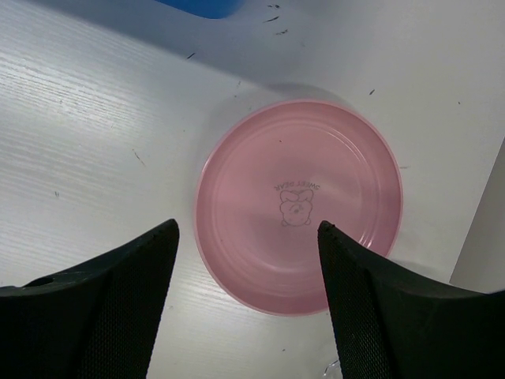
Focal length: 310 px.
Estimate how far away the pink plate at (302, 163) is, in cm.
28.0
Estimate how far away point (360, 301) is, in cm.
8.7
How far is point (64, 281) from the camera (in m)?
0.077
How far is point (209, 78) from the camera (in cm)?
26.6
